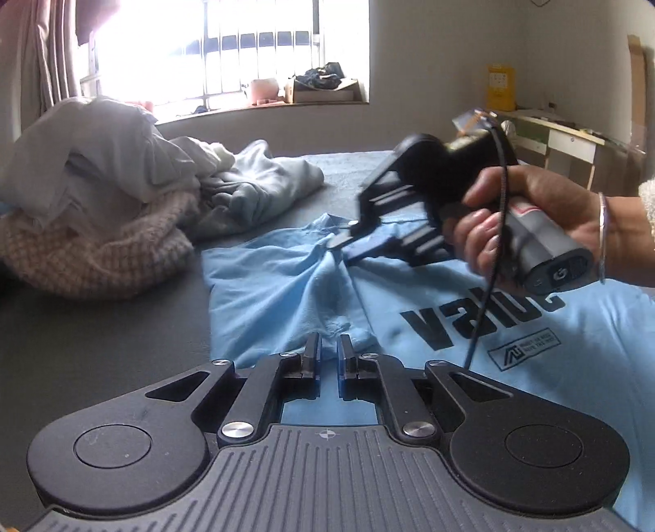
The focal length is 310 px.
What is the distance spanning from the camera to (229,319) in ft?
0.80

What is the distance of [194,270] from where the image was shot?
1.052 ft

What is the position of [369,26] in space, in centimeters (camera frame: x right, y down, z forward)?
(20.8, -124.0, 119.1)

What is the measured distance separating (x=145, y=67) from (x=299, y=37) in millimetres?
1112

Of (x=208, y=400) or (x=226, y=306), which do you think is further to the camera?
(x=226, y=306)

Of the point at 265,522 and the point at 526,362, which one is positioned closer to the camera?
the point at 265,522

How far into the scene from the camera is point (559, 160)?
47.08 inches

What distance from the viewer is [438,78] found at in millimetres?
1387

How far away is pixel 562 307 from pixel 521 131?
1560 mm

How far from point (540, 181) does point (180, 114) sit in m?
2.21

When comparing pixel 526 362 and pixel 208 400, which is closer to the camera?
pixel 208 400

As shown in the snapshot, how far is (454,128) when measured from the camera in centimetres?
154.2

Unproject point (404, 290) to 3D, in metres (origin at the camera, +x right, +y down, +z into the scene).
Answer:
(0.068, 0.019, 0.272)

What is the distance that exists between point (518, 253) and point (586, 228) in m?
0.06

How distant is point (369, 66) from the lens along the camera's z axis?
51.69 inches

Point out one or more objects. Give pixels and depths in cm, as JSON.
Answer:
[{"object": "grey bed sheet", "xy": [102, 348], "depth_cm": 21.1}, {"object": "light blue T-shirt", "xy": [512, 327], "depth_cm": 21.8}]

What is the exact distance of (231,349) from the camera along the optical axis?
8.41 inches

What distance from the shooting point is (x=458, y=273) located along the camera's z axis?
11.51 inches
